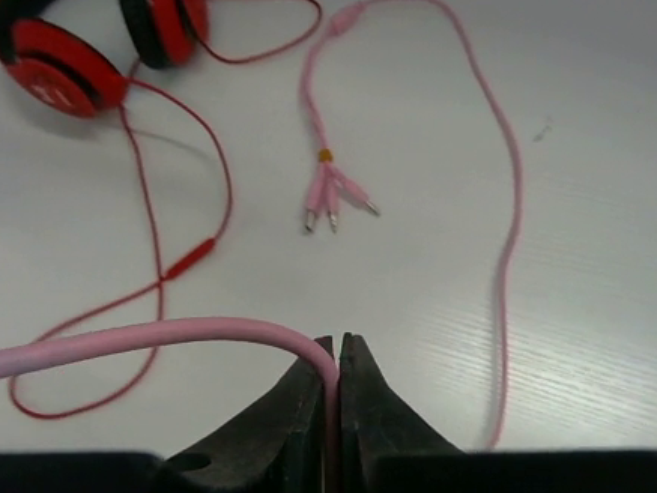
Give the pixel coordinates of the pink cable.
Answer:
[517, 193]

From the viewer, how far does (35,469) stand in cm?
3.4

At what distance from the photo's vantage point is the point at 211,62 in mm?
507

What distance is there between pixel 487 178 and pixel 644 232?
0.381 ft

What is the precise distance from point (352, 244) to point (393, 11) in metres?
0.217

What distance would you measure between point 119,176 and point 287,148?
5.24 inches

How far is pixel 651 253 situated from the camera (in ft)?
1.316

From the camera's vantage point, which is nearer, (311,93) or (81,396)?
(81,396)

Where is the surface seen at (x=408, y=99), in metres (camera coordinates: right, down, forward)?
(0.063, -0.116, 0.473)

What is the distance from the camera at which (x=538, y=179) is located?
433 mm

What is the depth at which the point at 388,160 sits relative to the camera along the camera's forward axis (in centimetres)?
45.3

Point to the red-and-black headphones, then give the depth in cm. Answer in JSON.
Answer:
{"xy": [154, 11], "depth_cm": 44.0}

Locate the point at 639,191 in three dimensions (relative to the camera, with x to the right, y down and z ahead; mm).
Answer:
(226, -40, 421)

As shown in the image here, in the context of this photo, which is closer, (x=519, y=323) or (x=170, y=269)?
(x=519, y=323)

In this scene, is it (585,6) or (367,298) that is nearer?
(367,298)

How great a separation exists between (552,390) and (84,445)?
309 millimetres

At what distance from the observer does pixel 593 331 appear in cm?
38.5

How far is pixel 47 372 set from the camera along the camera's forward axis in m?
0.417

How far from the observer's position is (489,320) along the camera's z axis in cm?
39.6
